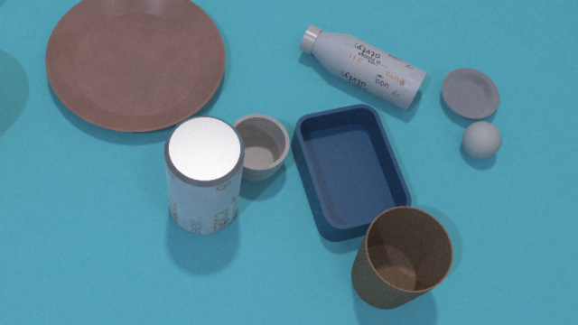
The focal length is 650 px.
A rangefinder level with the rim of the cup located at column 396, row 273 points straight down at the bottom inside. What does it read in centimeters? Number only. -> 8.3
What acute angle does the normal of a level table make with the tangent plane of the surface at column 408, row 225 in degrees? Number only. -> 4
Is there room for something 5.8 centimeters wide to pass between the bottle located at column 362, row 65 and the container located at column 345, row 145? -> nope
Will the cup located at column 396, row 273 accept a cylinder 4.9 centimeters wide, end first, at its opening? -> yep
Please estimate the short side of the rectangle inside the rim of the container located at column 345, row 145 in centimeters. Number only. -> 8.0
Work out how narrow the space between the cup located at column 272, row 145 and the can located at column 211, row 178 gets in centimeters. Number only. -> 0.6
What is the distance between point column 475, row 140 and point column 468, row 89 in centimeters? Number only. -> 8.7
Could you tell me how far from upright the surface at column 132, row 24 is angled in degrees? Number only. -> 90
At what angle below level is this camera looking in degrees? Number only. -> 63
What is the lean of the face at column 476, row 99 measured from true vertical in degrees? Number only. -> 90
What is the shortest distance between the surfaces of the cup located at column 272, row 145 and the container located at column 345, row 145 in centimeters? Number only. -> 1.1
